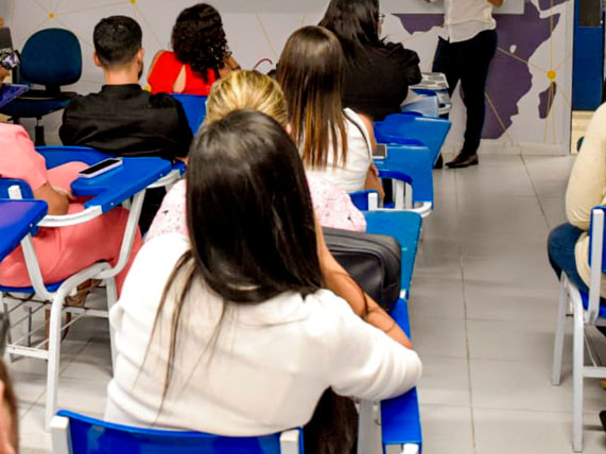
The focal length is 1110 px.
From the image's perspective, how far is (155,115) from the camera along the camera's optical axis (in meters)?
4.01

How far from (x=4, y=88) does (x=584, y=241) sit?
12.4ft

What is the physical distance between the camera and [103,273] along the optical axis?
3.62 m

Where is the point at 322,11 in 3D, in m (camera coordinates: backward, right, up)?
(-7.89, 0.14, 1.54)

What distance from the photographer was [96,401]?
3.63m

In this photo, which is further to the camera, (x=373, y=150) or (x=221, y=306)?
(x=373, y=150)

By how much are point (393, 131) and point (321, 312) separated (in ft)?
8.79

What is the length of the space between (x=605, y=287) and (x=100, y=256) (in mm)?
1588

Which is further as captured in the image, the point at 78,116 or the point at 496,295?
the point at 496,295

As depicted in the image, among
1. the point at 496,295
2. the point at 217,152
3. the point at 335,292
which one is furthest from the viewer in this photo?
the point at 496,295

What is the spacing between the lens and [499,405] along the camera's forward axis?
3607mm

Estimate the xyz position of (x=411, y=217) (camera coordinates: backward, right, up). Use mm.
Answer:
(-2799, 271, 23)

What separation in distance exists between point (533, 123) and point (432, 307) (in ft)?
12.0

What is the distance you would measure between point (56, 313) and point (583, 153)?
5.30 ft

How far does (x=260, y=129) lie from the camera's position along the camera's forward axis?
1.74 m

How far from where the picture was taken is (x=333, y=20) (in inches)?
185

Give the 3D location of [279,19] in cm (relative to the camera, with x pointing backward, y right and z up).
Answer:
(-796, -17, 149)

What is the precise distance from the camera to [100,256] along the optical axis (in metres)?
3.63

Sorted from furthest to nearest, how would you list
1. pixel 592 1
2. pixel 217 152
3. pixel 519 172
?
pixel 592 1, pixel 519 172, pixel 217 152

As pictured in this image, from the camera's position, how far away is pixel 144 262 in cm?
182

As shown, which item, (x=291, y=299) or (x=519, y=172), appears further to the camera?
(x=519, y=172)

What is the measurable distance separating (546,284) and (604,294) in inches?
68.2

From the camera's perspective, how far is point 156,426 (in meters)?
1.85
